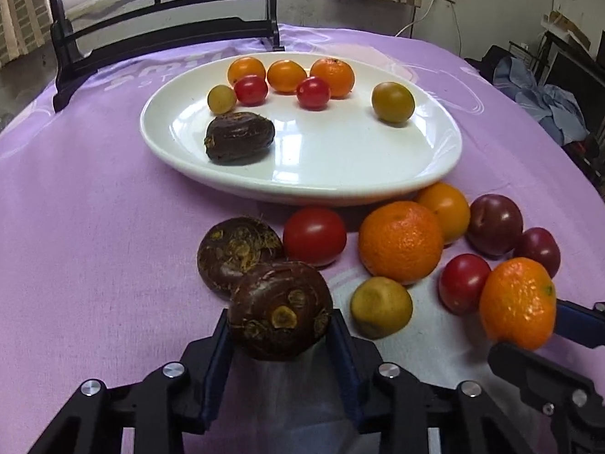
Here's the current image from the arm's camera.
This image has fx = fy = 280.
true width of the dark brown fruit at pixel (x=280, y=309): 3.9 centimeters
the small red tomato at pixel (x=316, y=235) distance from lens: 12.9 centimeters
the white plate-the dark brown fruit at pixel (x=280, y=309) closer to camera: The dark brown fruit
